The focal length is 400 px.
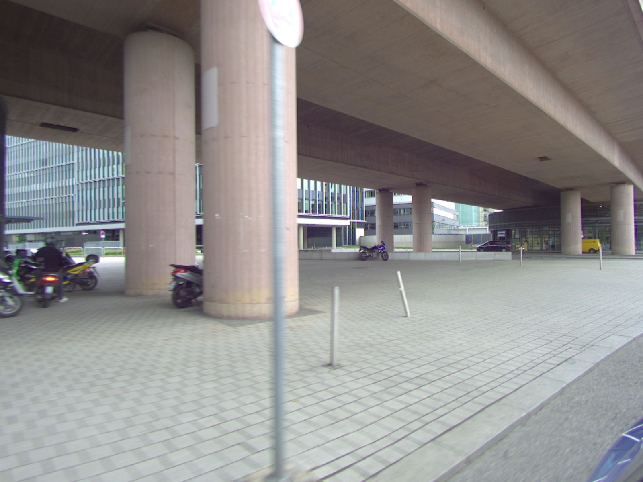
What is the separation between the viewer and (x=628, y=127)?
3267cm

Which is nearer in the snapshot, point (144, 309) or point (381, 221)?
point (144, 309)

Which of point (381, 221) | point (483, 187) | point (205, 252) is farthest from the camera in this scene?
point (483, 187)

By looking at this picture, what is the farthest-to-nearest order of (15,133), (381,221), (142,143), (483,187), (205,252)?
(483,187) > (381,221) > (15,133) > (142,143) > (205,252)

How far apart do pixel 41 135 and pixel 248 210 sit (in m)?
21.5

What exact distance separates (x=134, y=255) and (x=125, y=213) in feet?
3.87

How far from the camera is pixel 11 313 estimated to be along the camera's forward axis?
7.98 metres

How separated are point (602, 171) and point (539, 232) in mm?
45002

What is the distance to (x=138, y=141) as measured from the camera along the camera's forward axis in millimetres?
10972

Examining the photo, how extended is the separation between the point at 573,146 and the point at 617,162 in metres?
9.71

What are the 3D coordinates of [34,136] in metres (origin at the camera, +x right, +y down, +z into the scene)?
(-16.44, -5.76, 22.46)

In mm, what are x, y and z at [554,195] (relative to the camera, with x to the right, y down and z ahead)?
(45384, -8507, 78576)

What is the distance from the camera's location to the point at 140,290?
35.9 feet

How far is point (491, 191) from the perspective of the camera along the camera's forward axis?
53.4 m

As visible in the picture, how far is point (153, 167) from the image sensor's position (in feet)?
36.0

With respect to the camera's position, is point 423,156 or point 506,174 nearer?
point 423,156

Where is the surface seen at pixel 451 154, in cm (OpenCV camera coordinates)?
(1346, -866, 4142)

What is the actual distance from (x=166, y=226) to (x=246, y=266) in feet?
15.4

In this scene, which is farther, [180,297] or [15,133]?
[15,133]

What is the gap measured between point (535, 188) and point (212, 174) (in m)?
72.3

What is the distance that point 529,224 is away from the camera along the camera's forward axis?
69611 mm

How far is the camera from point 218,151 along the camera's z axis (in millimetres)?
7607

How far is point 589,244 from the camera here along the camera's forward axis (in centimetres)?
5680
